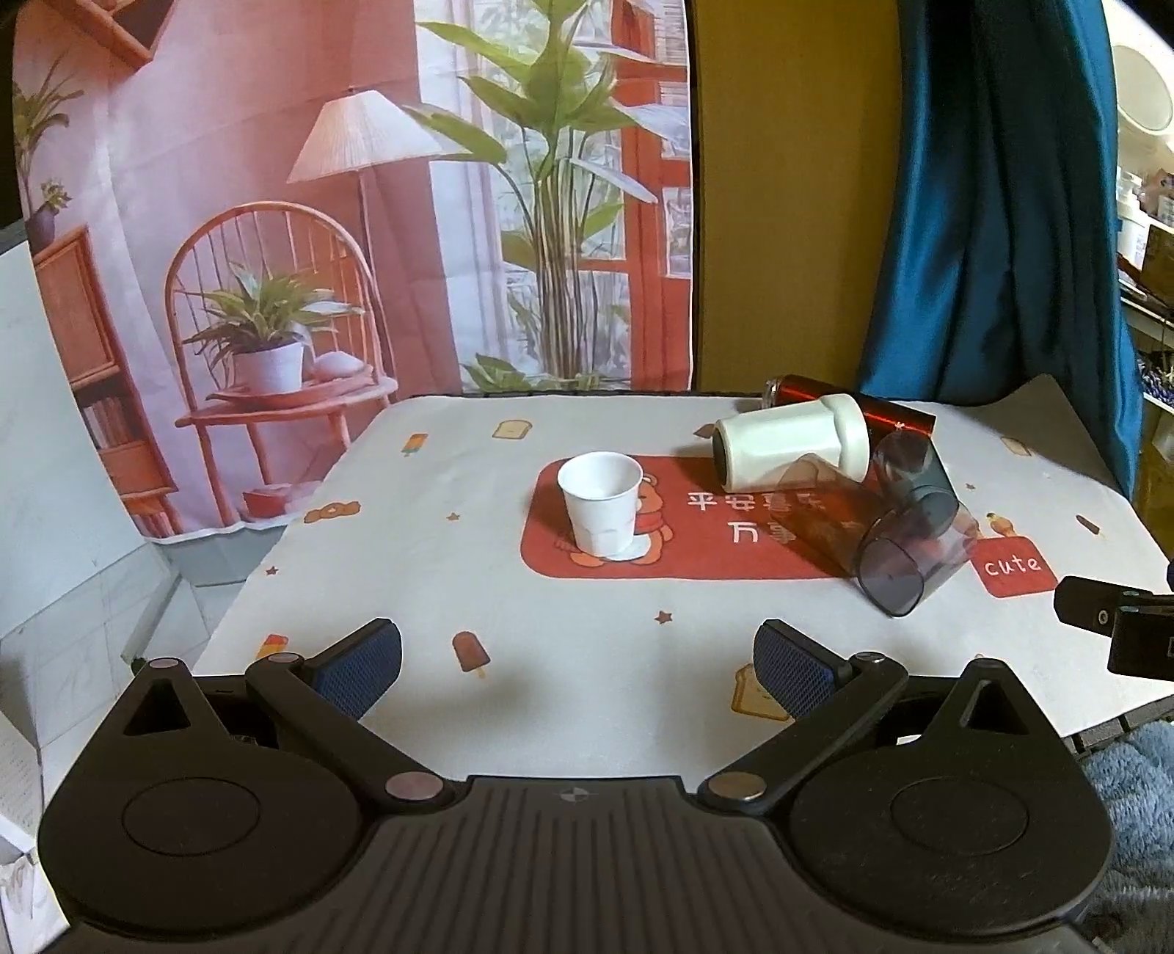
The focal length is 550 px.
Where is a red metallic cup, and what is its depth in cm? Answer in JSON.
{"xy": [899, 420], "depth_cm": 48.9}
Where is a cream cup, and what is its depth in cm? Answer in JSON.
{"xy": [793, 439], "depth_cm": 44.8}
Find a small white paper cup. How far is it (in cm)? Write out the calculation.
Position in the image: (602, 509)
Endpoints: (593, 555), (602, 451)
Apparent span = √((602 - 593)² + (555 - 451)²) = 104 px
Physical span ≈ 8.4 cm
Depth = focal length × physical span / apparent span = 550 × 8.4 / 104 = 44.4 cm
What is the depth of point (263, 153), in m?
0.59
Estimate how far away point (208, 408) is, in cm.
82.0
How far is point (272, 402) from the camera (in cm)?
83.2
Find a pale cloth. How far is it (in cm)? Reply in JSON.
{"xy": [587, 646], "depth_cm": 36.5}
